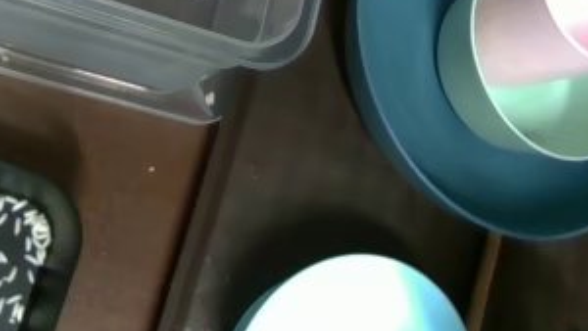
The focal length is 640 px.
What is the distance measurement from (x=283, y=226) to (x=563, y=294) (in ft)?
0.597

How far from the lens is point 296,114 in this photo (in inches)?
12.75

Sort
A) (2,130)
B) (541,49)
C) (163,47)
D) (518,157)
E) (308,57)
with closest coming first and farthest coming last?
(163,47) → (2,130) → (541,49) → (308,57) → (518,157)

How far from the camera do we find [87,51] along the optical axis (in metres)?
0.255

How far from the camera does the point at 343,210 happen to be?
33.0 centimetres

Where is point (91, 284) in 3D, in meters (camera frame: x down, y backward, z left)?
(0.052, -0.278, 0.089)

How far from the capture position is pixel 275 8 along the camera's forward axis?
230 mm

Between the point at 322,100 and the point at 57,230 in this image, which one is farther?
the point at 322,100

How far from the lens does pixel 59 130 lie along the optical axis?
0.915ft

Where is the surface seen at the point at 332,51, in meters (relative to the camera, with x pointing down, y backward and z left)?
(-0.060, -0.335, -0.020)

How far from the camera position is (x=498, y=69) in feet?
1.075

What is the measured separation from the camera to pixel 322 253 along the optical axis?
0.323m

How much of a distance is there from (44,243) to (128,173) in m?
0.047

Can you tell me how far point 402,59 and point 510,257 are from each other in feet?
0.423

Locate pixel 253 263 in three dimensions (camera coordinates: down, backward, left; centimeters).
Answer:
(4.7, -30.7, 2.0)

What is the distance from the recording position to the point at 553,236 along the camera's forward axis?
325 millimetres

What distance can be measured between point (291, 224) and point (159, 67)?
0.107m

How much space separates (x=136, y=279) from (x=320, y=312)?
3.51 inches

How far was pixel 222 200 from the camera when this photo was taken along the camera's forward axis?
0.304 m

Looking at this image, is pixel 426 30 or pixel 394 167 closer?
pixel 394 167

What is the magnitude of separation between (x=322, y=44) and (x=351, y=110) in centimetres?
3.8

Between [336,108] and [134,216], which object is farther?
[336,108]

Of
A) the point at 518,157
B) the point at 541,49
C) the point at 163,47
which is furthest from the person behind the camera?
the point at 518,157
